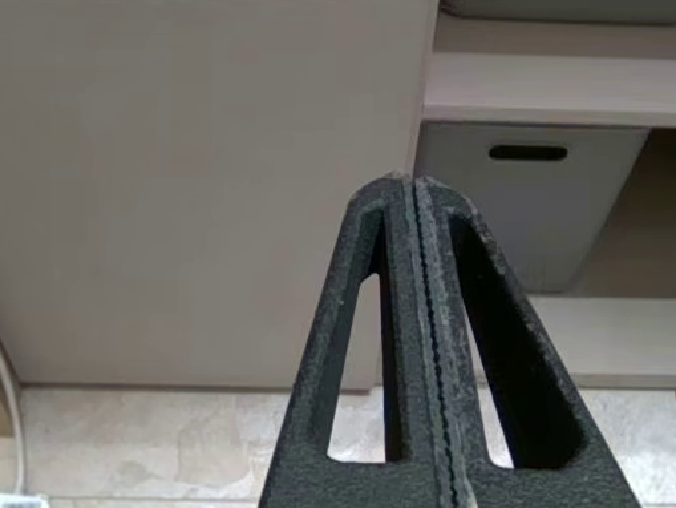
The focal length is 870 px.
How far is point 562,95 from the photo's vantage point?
723 mm

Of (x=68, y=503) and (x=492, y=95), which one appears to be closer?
(x=492, y=95)

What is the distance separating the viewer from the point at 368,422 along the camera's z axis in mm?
1010

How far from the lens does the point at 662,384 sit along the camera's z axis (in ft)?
3.501

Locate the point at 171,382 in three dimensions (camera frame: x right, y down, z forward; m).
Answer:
(-0.196, 0.150, 1.022)

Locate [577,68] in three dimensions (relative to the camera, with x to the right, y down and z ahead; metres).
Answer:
(0.205, -0.160, 0.745)

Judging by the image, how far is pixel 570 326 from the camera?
1078 millimetres

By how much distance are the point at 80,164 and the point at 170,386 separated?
0.391 meters

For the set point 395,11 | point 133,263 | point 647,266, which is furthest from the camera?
point 647,266

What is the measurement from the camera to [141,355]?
3.205ft

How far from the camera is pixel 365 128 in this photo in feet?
2.299

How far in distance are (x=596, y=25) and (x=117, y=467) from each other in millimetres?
691

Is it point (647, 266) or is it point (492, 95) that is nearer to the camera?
point (492, 95)

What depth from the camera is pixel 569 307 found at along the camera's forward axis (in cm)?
109.6

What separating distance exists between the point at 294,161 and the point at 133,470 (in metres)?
0.455

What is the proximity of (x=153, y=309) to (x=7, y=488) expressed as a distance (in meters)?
0.280

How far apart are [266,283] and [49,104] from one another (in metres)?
0.288

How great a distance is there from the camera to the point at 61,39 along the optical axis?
2.057 feet

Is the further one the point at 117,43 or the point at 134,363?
the point at 134,363

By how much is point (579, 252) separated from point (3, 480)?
0.711 meters

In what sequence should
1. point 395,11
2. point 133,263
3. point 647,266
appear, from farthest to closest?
1. point 647,266
2. point 133,263
3. point 395,11

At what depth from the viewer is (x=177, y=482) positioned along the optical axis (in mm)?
979

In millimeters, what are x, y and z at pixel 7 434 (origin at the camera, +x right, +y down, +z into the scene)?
(-382, 207, 1001)
